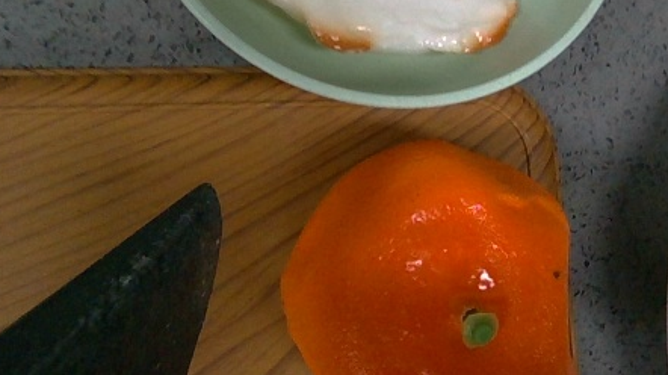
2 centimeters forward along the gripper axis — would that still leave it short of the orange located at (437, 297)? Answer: no
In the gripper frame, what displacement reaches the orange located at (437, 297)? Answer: left 0.5 centimeters, down 3.1 centimeters and forward 0.9 centimeters
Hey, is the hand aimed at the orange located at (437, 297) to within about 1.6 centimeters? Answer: no
